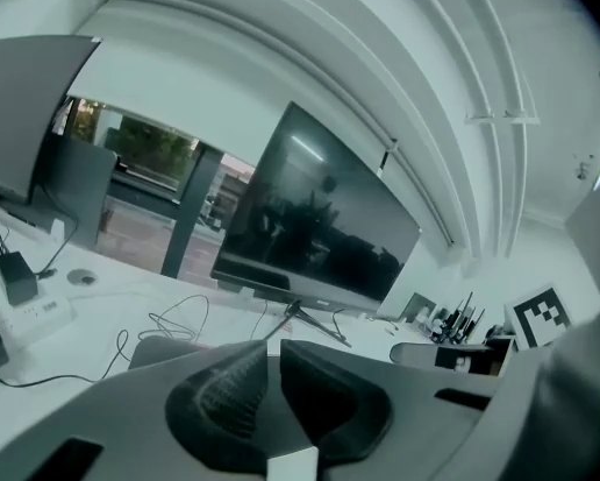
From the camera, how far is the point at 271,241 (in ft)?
1.15

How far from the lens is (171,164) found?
0.65 m

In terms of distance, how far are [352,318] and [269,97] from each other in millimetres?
1077

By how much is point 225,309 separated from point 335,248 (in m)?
0.32

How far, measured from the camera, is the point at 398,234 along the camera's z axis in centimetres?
55.2

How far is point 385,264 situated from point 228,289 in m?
0.51

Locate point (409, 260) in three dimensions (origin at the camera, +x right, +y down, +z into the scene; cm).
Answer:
(100.2, 16.4, 150.3)

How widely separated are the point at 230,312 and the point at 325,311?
408mm

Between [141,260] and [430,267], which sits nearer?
[141,260]

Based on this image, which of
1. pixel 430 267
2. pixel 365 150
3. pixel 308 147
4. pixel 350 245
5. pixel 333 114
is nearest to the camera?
pixel 308 147

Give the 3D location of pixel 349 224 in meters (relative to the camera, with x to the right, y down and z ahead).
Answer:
(0.121, -0.040, 0.433)

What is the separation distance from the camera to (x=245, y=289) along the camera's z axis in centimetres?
49.3

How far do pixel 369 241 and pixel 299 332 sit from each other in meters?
0.32

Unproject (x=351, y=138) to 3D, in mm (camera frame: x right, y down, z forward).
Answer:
(291, -558, 901)

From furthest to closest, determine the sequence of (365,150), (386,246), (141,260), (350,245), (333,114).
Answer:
(365,150) → (333,114) → (141,260) → (386,246) → (350,245)

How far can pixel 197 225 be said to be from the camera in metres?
0.67

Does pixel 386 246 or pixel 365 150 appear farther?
pixel 365 150

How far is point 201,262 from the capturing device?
707 mm

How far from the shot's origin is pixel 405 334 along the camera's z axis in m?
0.95

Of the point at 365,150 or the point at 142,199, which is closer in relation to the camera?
the point at 142,199

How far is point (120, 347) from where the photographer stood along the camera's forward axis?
0.15 meters

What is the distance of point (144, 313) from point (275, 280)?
277 mm

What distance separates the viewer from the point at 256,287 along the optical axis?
36.5cm
